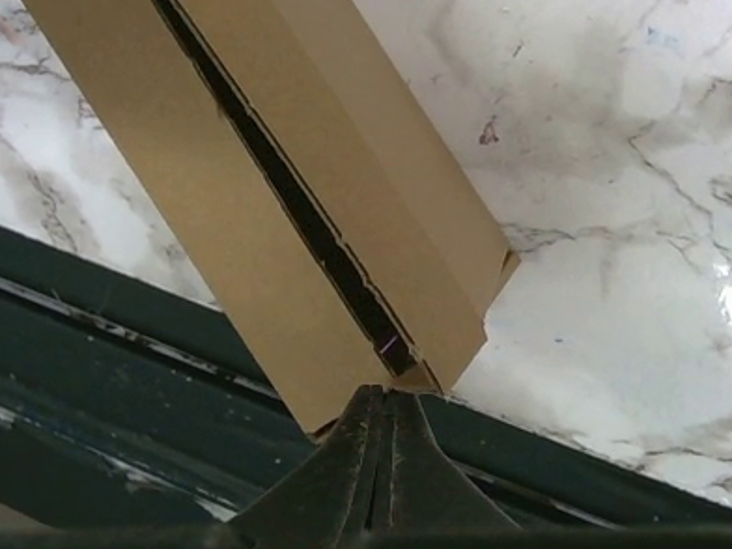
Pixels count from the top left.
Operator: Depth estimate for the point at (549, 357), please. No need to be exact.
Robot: I'd say 28 cm.
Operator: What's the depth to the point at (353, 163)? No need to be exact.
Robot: The depth is 17 cm.
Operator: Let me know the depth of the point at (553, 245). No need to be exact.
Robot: Depth: 27 cm.
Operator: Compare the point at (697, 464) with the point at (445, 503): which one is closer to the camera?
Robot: Looks like the point at (445, 503).
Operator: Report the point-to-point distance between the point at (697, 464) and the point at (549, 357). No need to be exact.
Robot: My estimate is 7 cm.
